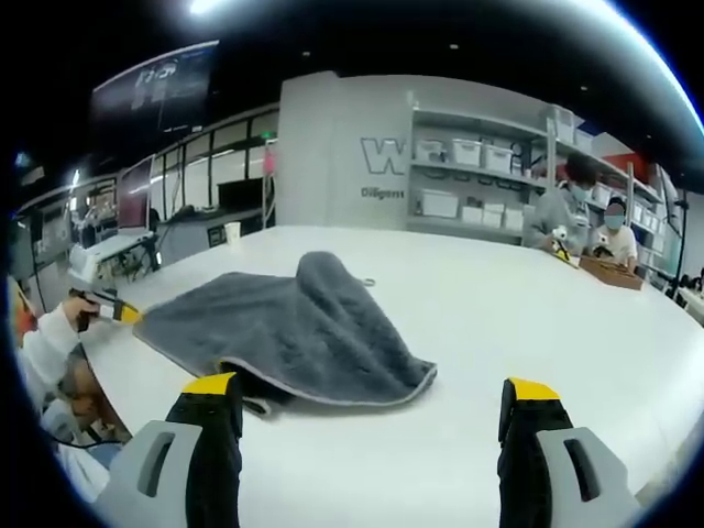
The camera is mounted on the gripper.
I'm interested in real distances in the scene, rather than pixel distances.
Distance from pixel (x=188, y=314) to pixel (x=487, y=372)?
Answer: 48.9 cm
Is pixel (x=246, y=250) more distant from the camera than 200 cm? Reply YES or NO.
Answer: NO
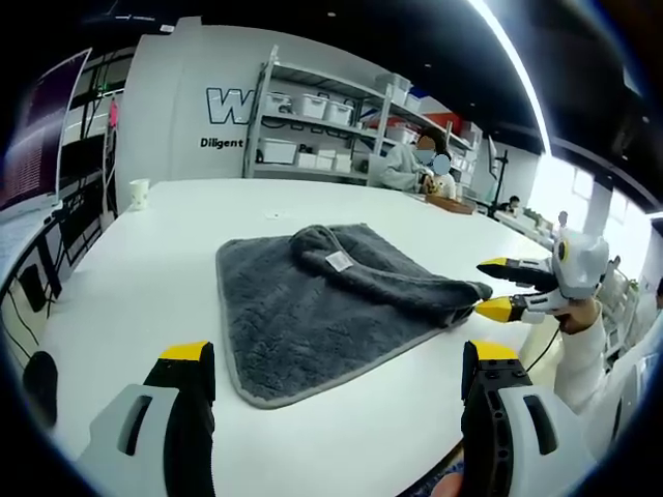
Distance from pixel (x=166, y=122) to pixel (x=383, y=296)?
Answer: 273.9 cm
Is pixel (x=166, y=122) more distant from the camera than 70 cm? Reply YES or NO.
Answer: YES
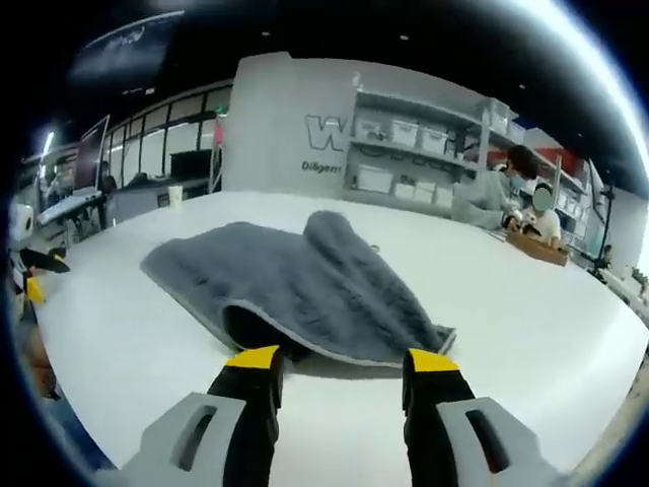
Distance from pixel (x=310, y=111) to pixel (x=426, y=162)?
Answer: 164.3 cm
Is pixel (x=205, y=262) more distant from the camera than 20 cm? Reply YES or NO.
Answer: YES
